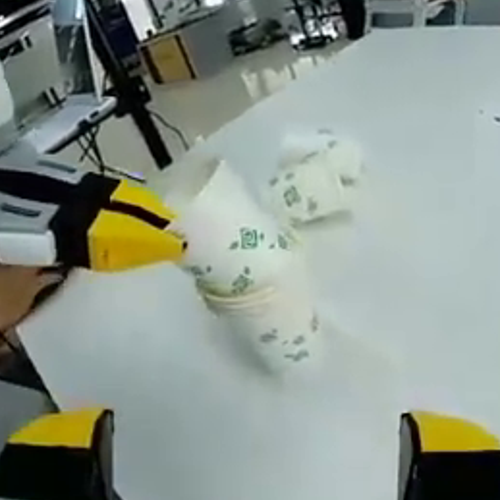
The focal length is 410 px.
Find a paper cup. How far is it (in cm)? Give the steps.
Pixel: (240, 246)
Opposite edges: (185, 268), (255, 202)
Size in pixels = √((255 − 185)² + (268 − 202)²) = 96 px
Real size ≈ 5.3 cm
Distance = focal length × real size ÷ size in pixels = 410 × 5.3 ÷ 96 = 22.6 cm
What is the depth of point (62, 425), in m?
0.089
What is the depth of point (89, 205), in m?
0.203
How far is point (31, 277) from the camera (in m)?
0.488
